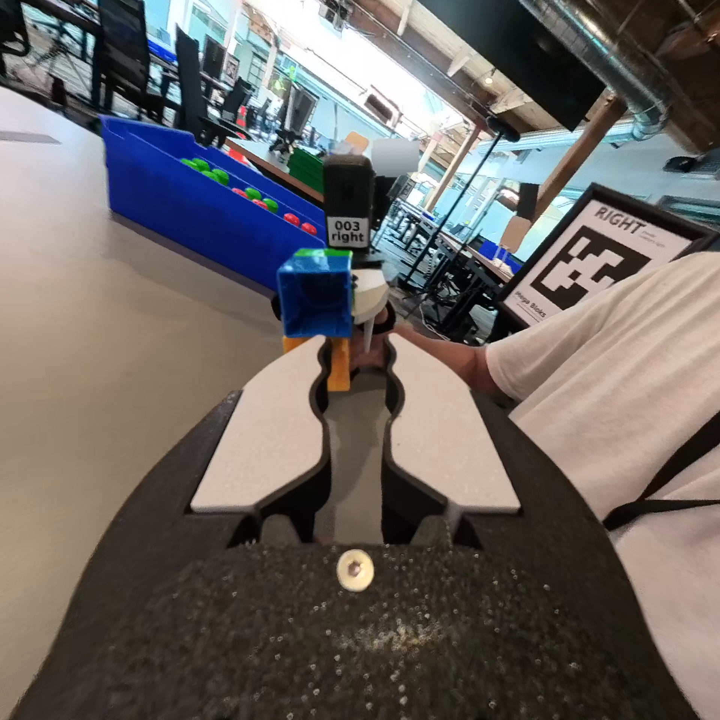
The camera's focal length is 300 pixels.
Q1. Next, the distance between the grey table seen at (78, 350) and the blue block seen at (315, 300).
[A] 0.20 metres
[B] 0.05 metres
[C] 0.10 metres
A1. [A] 0.20 metres

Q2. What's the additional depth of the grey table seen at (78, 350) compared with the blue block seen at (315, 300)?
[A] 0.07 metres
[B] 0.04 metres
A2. [A] 0.07 metres

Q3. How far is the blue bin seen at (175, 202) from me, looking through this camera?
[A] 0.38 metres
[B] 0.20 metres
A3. [A] 0.38 metres

